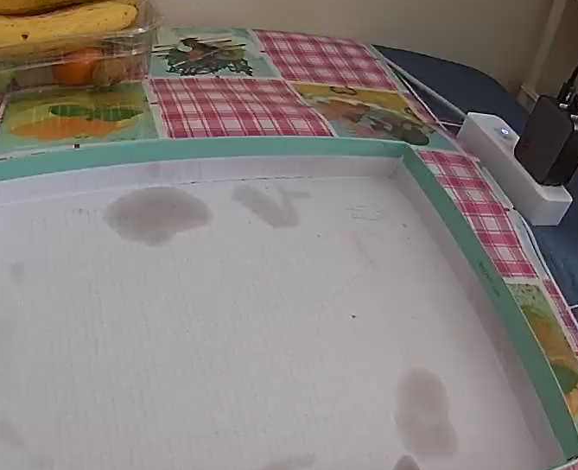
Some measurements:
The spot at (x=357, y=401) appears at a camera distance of 239 mm.
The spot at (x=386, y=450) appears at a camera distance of 224 mm.
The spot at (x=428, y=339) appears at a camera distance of 278 mm.
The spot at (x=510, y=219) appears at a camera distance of 387 mm.
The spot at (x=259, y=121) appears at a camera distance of 394 mm.
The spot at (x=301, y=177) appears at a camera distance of 354 mm.
